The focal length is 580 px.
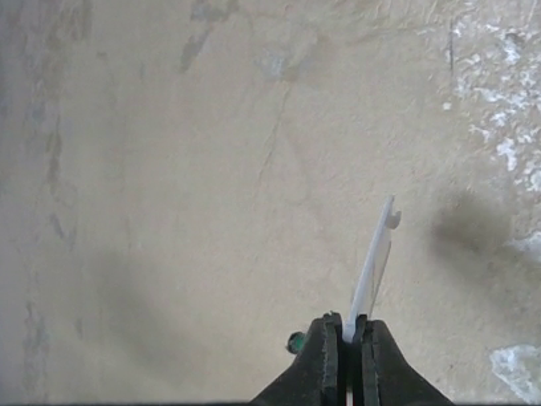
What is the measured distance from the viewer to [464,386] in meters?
0.181

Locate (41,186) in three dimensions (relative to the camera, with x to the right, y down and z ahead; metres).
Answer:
(-0.208, -0.015, 0.571)

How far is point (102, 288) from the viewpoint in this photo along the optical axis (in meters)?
0.453

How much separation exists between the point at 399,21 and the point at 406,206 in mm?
65

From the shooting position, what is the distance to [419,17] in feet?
0.626

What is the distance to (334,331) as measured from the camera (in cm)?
12.1

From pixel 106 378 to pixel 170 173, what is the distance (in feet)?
0.636

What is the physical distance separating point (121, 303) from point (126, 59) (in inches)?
6.58

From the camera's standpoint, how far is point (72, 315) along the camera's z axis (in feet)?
1.693

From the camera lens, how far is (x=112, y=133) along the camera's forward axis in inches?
16.58

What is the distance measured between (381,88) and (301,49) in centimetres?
5.1

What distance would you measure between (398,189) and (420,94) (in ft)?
0.112

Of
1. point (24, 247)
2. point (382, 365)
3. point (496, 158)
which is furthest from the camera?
point (24, 247)

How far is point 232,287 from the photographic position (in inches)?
11.80

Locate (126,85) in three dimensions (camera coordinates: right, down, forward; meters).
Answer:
(-0.092, -0.077, 0.397)

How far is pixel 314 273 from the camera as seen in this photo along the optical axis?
0.244m

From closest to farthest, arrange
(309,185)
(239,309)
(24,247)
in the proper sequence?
1. (309,185)
2. (239,309)
3. (24,247)

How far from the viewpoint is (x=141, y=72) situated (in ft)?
1.239

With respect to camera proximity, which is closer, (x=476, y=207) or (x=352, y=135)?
(x=476, y=207)

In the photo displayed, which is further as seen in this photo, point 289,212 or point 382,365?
point 289,212

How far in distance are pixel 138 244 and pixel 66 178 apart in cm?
14.8

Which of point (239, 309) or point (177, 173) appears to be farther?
point (177, 173)

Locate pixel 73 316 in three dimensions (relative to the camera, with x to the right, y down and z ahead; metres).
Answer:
(-0.162, 0.095, 0.511)
